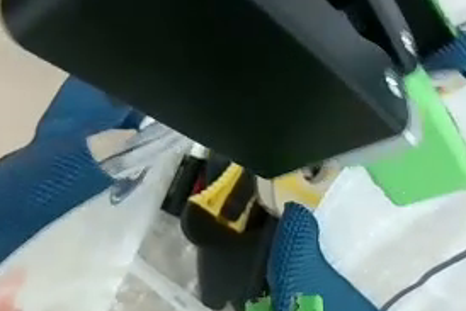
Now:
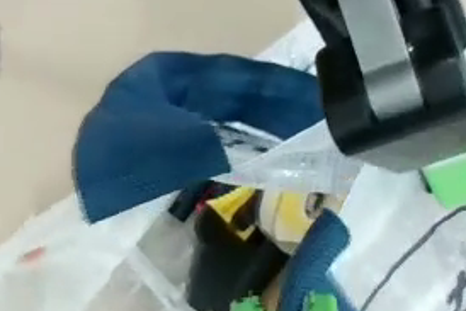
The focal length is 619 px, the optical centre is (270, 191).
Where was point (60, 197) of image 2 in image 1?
hidden
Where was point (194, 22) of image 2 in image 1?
out of view
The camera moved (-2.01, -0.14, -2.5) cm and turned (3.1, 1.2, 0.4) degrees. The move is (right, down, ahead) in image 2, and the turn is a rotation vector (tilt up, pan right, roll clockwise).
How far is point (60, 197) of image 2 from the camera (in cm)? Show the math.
In image 1: hidden, so can't triangulate
Estimated depth: about 40.9 cm
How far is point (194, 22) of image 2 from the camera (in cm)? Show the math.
In image 1: out of view, so can't triangulate
Estimated depth: about 42.4 cm
